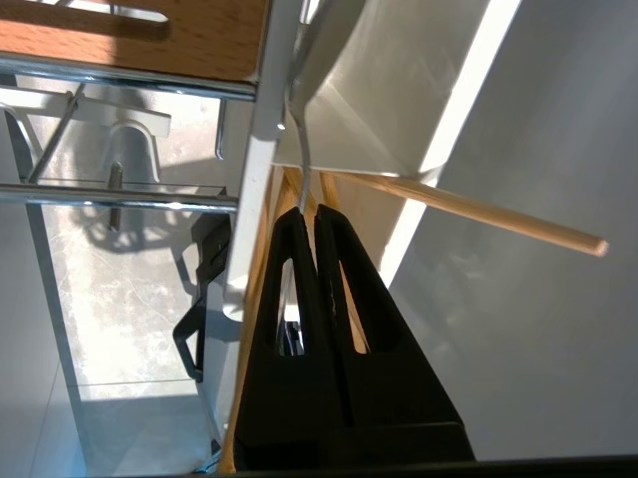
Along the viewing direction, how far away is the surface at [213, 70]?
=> 13.6 cm
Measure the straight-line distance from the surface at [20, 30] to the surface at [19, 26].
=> 0.1 cm
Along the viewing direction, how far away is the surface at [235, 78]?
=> 13.9 cm
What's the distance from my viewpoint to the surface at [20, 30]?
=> 11.7 cm
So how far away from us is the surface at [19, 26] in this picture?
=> 11.7 cm
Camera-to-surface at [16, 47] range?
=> 12.0 cm
